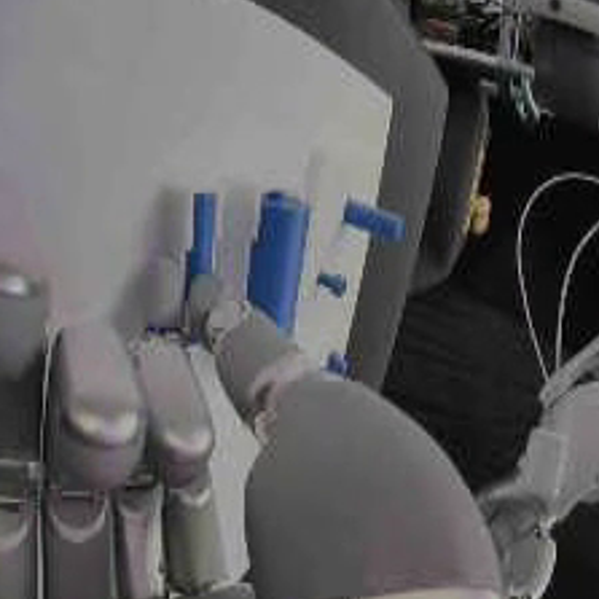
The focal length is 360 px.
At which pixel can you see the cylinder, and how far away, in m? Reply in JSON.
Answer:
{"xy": [278, 251], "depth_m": 0.161}

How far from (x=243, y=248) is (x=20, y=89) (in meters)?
0.12

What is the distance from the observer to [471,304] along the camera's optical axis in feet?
10.02

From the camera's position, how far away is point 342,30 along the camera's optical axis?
0.22 meters

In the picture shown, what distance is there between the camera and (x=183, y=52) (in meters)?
0.12

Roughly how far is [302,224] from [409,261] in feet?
1.83

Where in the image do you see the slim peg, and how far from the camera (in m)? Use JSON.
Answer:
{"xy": [202, 226], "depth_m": 0.129}

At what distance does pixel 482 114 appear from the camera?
1.34m

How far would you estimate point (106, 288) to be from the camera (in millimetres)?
113

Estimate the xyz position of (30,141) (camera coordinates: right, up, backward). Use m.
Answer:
(-0.070, 0.038, -0.078)

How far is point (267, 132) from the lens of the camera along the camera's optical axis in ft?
0.58

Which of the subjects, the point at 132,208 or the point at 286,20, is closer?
the point at 132,208

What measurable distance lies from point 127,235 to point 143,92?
0.04m

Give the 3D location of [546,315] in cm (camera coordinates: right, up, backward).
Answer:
(216.9, -2.7, -284.7)

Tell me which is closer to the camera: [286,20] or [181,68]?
[181,68]

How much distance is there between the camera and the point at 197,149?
0.450ft

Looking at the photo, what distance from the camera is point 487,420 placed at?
1.80 m

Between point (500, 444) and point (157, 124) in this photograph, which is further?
point (500, 444)

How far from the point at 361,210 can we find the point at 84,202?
0.20 m
